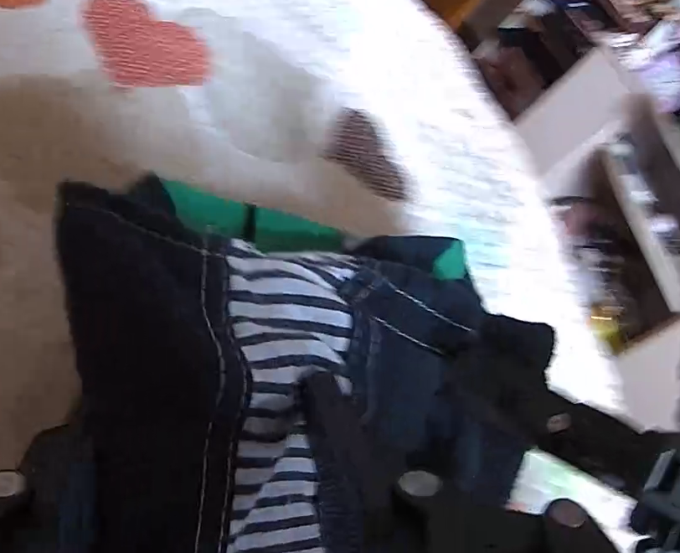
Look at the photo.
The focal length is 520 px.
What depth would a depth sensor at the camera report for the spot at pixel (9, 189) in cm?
~17.7 centimeters
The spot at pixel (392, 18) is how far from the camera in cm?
~54.2 centimeters
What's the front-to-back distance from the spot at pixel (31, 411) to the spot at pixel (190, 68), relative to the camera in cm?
~13.4 centimeters
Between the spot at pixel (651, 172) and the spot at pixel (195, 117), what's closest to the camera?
the spot at pixel (195, 117)
